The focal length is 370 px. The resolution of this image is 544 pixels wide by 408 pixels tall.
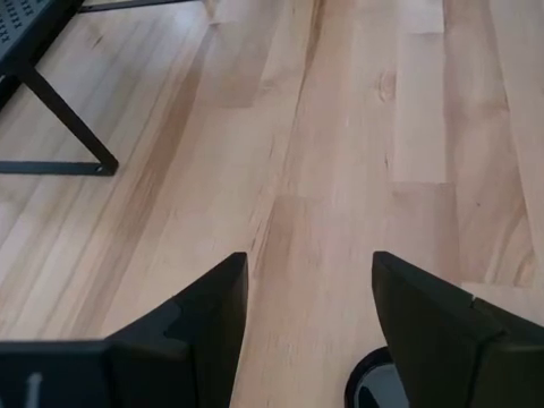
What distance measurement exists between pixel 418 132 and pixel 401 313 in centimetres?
26.1

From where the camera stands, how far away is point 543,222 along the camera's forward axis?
0.248m

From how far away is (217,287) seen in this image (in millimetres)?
81

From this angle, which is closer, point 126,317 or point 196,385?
point 196,385

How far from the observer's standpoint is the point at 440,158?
11.52 inches

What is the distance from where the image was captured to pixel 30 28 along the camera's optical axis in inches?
10.51

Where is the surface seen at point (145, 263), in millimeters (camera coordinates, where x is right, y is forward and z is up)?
(-103, 300, -48)

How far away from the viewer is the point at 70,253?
1.058 feet

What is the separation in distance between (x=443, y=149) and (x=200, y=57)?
0.296m

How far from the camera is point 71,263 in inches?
12.44

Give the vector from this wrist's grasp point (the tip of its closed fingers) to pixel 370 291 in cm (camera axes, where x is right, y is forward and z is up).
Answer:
(5.5, 14.0, -4.0)

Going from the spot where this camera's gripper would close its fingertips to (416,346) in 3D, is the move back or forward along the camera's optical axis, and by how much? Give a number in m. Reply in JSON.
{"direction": "back", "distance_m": 0.031}

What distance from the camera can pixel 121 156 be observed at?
1.228 ft

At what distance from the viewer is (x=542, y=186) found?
0.262 metres

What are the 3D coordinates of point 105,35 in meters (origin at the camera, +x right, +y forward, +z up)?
(-0.231, 0.515, 0.235)

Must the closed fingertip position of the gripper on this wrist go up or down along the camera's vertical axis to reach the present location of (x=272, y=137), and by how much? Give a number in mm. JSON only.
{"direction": "up", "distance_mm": 82}

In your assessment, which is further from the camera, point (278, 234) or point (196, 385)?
point (278, 234)

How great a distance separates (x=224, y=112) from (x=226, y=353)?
0.325 m

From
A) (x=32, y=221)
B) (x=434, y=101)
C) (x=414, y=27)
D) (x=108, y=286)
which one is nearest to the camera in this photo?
(x=108, y=286)

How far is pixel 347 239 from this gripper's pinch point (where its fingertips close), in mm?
169

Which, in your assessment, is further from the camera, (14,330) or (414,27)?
(414,27)

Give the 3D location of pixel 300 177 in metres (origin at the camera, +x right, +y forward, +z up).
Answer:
(0.025, 0.312, 0.023)

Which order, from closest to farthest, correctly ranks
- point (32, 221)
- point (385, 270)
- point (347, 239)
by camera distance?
point (385, 270)
point (347, 239)
point (32, 221)

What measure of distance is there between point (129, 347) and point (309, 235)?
0.804ft

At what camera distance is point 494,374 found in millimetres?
54

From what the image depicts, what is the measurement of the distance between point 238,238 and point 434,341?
0.230 meters

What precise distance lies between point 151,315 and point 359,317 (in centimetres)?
19.8
